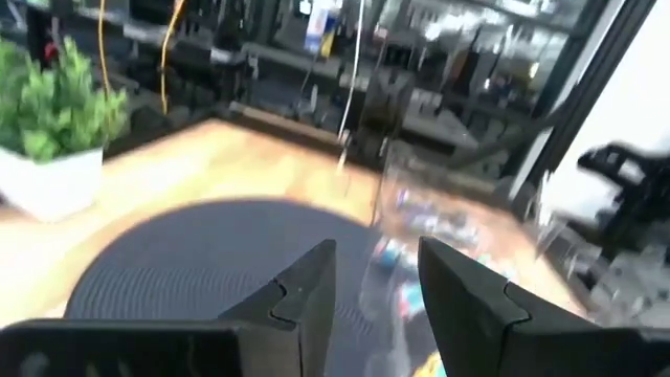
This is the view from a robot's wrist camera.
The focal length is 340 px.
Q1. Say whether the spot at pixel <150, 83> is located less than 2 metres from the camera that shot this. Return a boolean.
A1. False

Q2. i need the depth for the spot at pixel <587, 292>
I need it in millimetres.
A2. About 524 millimetres

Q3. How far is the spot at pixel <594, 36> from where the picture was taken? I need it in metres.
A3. About 0.645 metres

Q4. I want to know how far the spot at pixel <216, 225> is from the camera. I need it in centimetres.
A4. About 39.9 centimetres

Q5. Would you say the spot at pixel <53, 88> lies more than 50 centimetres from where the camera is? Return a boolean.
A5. False

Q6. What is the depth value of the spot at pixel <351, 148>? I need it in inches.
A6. About 30.2 inches

